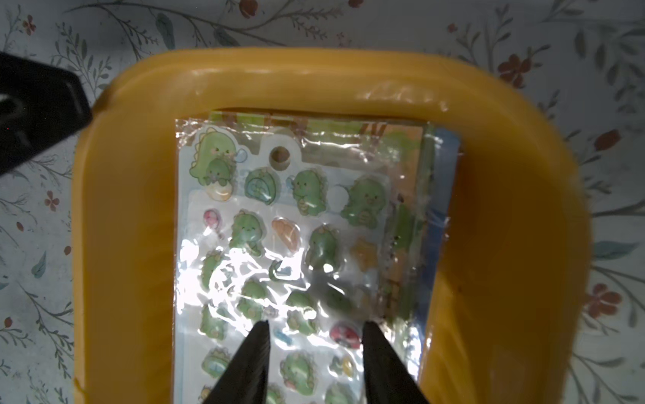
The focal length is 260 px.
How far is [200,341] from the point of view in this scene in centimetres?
12.2

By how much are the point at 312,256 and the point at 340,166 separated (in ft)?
0.12

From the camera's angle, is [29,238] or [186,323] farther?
[29,238]

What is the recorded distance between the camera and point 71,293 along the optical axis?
0.637 feet

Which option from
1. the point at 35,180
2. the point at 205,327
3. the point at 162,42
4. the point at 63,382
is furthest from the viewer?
the point at 63,382

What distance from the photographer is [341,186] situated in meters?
0.10

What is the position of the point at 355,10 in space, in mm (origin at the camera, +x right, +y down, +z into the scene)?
(17, -90, 126)

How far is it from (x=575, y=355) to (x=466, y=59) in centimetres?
14.2

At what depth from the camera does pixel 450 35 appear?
0.389ft

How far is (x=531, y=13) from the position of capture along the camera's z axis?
0.365 ft

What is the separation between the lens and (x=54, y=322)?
203mm

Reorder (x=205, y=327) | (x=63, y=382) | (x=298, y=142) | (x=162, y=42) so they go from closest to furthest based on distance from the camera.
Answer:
(x=298, y=142) → (x=205, y=327) → (x=162, y=42) → (x=63, y=382)

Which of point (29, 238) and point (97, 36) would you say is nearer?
point (97, 36)

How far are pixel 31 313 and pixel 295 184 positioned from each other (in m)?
0.27

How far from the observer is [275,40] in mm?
136

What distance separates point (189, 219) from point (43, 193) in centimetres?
16.4

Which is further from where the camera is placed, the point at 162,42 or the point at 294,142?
the point at 162,42

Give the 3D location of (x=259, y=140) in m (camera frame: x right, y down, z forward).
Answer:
(-0.026, -0.024, 0.104)

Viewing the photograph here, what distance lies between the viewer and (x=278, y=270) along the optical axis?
0.11 m

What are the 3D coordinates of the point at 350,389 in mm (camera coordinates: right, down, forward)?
(12, 73, 110)

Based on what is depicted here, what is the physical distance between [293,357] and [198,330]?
0.05m

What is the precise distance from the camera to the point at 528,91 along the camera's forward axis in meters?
0.12

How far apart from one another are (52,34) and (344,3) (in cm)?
20.0
